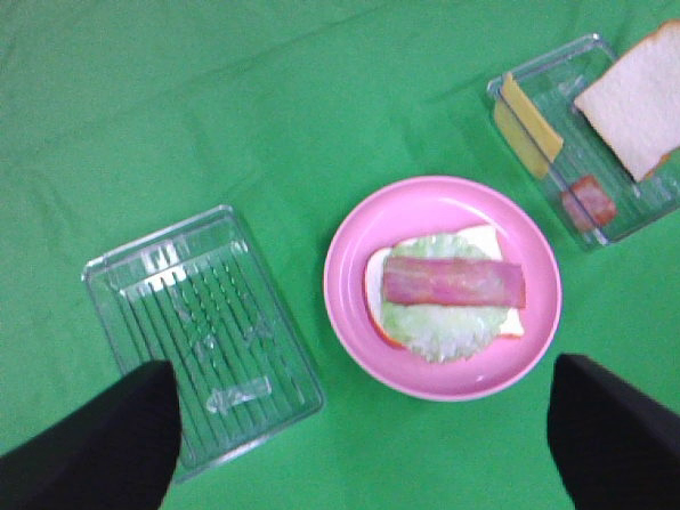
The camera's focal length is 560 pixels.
How far forward along the gripper's axis does the plate at pixel column 419, row 205 sit relative to the gripper's fingertips? Report lengths in centimeters. A rough figure will do.
41
Is the target, the plate at pixel column 419, row 205, left or right of where the fingers are?
right
